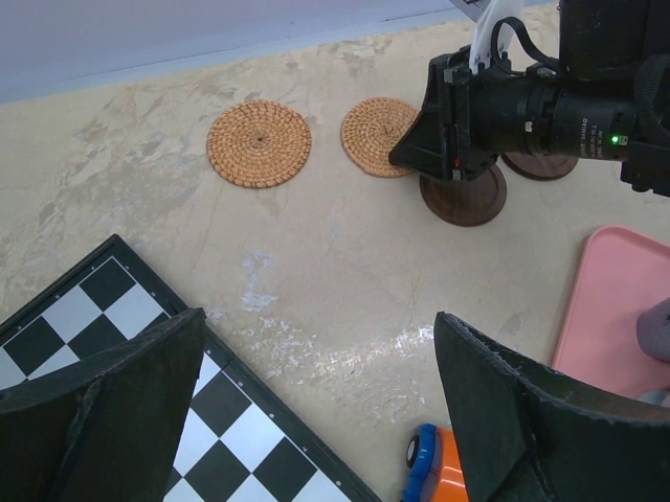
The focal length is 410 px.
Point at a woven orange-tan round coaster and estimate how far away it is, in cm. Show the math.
Position in the image: (259, 143)
Edges: (206, 144), (310, 144)
Span in pixels = 310 - 206 = 104 px
Real span ≈ 10.7 cm
Distance = focal length · real span / span in pixels = 410 · 10.7 / 104 = 42.2 cm
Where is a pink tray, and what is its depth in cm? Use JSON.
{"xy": [622, 279], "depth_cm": 39.2}
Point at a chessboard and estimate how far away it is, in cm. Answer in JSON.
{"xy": [245, 450], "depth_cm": 30.7}
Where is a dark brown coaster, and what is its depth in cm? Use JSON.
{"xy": [464, 203], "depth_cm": 40.8}
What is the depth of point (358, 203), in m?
0.409
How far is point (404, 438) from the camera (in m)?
0.335
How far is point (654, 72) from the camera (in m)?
0.221
